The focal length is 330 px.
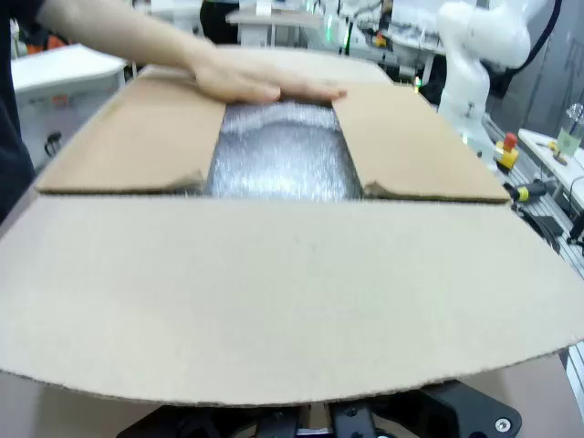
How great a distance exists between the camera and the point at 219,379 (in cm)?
9.0

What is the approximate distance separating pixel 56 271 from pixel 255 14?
2331 mm

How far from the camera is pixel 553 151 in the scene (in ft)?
2.70

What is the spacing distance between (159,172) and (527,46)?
735 millimetres

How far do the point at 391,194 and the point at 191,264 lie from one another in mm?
132

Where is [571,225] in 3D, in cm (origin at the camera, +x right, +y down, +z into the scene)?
(73.3, 0.7, 63.5)

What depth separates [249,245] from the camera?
14.4 centimetres

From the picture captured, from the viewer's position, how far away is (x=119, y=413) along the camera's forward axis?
17.5 cm

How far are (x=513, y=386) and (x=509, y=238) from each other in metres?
0.14

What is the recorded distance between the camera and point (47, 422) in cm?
15.4

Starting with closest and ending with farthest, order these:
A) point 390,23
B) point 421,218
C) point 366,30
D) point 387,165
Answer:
point 421,218 < point 387,165 < point 390,23 < point 366,30

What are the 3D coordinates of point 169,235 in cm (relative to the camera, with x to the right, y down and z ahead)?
(-5.5, 0.6, 14.4)

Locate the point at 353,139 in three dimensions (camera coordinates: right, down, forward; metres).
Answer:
(0.050, -0.067, 0.255)

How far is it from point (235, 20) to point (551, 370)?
213.0 centimetres

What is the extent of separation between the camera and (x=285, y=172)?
22.5cm

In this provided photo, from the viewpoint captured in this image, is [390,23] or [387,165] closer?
[387,165]

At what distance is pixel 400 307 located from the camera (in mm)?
120

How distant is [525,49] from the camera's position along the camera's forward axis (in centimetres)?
48.9

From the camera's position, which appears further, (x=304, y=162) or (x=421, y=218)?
(x=304, y=162)

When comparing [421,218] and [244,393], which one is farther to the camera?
[421,218]

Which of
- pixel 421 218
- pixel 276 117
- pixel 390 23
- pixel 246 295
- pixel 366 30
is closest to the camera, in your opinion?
pixel 246 295

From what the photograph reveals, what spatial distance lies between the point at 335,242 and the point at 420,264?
0.04m

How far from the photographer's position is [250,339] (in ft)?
0.34
